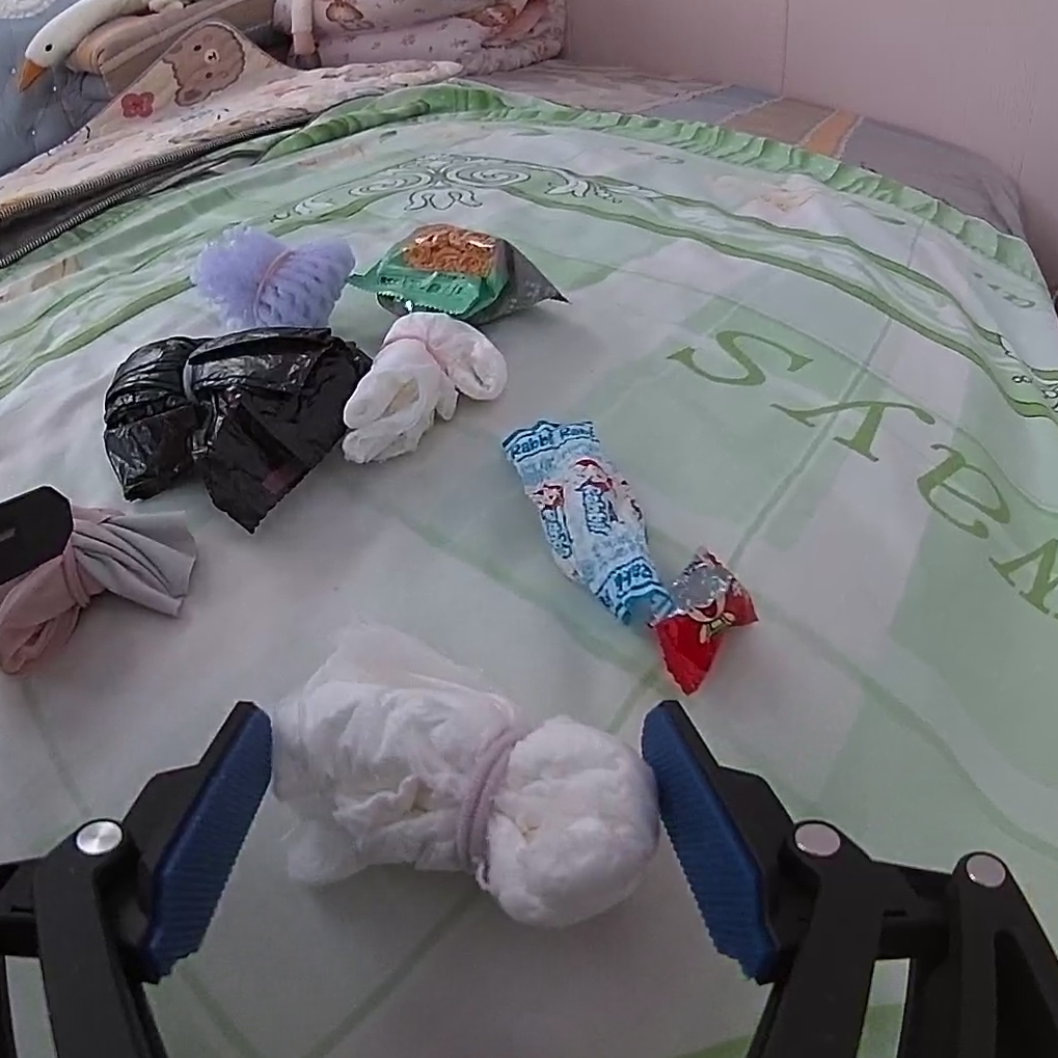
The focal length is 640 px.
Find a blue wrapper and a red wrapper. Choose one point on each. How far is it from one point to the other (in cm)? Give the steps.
Blue wrapper: pixel (590, 513), depth ≈ 17.8 cm
Red wrapper: pixel (711, 602), depth ≈ 14.3 cm
Difference in the image plane ≈ 3.2 cm
Depth difference = 17.8 - 14.3 = 3.5 cm
Distance = √(difference in the image plane² + depth difference²) = √(3.2² + 3.5²) = 4.7 cm
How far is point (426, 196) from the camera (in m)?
0.444
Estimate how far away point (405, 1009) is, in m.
0.103
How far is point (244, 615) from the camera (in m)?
0.178
